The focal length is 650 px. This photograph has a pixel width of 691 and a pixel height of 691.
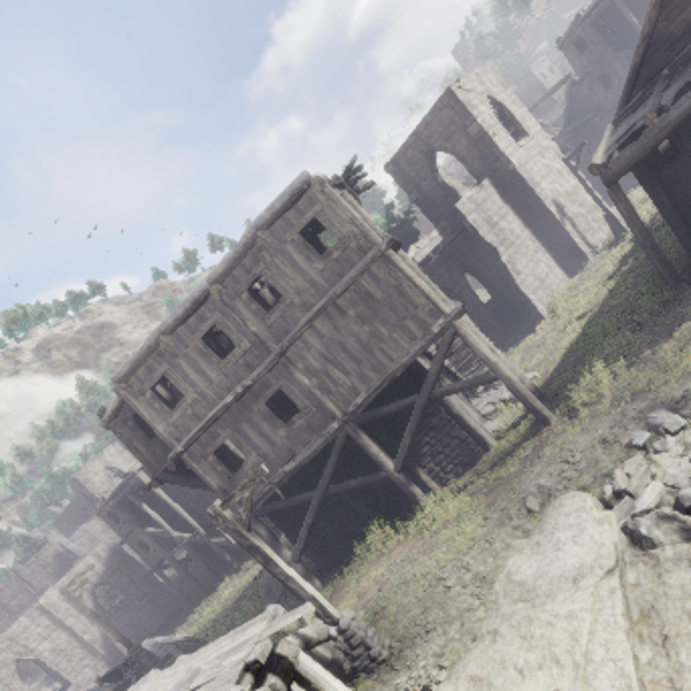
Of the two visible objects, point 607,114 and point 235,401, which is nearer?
point 235,401

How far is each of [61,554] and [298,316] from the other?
6682cm

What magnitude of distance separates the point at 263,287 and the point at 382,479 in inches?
415

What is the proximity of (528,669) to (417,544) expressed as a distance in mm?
9611

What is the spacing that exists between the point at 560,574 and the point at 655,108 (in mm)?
13885

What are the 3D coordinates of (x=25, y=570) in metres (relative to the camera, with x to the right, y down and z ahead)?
(-34.46, 25.03, 72.89)

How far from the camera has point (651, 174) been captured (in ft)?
69.5

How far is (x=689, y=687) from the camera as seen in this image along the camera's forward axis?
23.7 ft

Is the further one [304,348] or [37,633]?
[37,633]

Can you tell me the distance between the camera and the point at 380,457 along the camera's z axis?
2031 centimetres

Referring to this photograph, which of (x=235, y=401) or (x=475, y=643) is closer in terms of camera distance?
(x=475, y=643)

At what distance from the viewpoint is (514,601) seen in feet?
38.2

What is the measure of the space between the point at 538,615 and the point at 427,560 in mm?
6164

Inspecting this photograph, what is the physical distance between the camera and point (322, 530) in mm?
23124

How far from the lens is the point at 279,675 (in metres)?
8.58

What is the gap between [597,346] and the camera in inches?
799

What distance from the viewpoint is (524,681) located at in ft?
28.6

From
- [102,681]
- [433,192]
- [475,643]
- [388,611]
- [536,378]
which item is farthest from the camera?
[433,192]

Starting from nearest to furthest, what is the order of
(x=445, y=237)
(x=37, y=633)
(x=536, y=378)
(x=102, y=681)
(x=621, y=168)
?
(x=621, y=168) → (x=536, y=378) → (x=102, y=681) → (x=445, y=237) → (x=37, y=633)

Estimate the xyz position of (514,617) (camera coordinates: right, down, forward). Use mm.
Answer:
(2986, 4814, 10557)

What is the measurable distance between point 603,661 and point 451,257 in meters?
29.2

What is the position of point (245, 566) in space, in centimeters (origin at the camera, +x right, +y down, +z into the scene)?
(-632, 1430, 4094)

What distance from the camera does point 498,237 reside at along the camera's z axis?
33.0 metres
